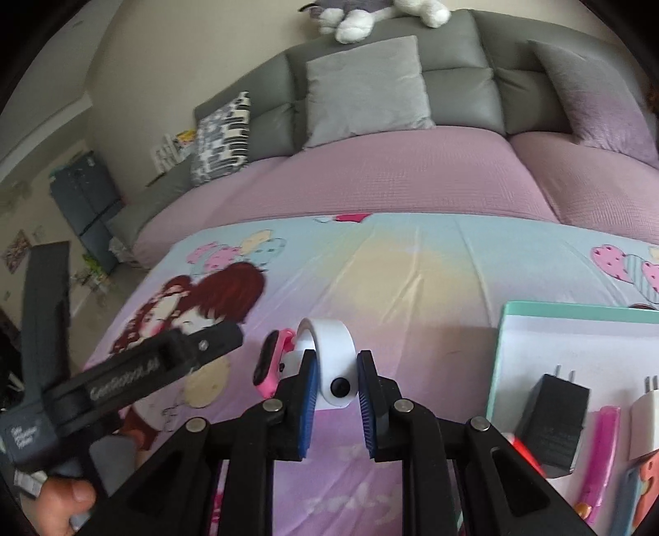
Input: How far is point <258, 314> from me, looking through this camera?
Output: 24.9 centimeters.
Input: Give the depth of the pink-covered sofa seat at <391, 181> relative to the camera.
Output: About 38.3 centimeters.
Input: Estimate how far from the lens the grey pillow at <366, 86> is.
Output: Around 56.0 centimeters.
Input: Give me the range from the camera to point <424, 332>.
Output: 17.7 centimeters.
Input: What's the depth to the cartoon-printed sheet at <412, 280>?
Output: About 21.4 centimeters from the camera.
